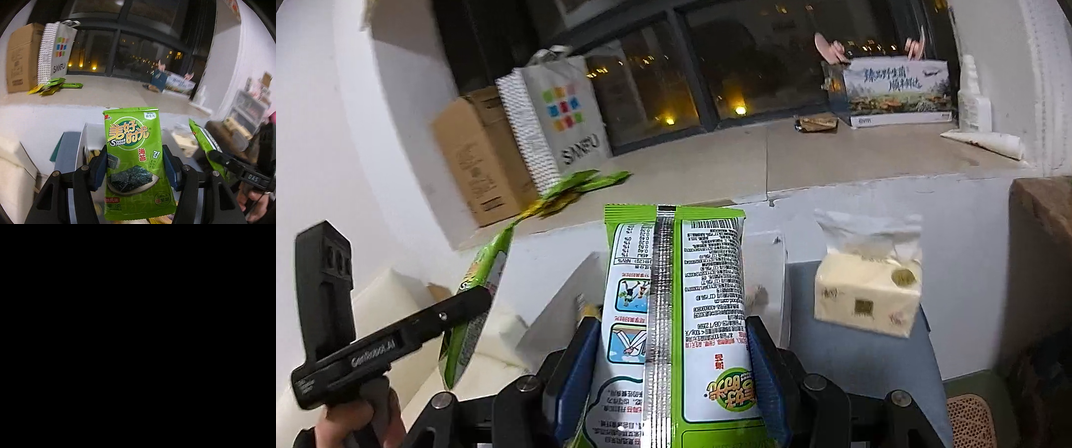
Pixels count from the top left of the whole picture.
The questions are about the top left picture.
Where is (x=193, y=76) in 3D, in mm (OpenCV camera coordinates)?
(555, -409, 850)

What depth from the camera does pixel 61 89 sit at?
0.42 metres

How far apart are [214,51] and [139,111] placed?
95.2 cm

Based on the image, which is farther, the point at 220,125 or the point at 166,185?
the point at 220,125

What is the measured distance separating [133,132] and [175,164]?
0.05 m

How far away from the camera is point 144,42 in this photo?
0.72m

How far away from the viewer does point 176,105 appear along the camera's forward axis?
0.60 meters

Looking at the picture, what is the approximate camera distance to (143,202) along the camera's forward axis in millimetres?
80

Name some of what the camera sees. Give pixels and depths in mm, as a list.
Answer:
- seaweed packet [134, 155]: 100 mm

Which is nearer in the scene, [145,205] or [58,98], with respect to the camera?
[145,205]

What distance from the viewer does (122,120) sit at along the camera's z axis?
106 millimetres

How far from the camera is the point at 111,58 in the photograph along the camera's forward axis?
73.2cm

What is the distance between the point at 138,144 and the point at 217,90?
0.82m

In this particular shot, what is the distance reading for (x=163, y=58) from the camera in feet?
2.77

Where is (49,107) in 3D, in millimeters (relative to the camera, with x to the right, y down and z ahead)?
(-337, -45, 310)

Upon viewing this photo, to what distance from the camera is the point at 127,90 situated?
1.999ft

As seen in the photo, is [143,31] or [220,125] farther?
[143,31]

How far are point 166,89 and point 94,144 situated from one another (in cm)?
62.4
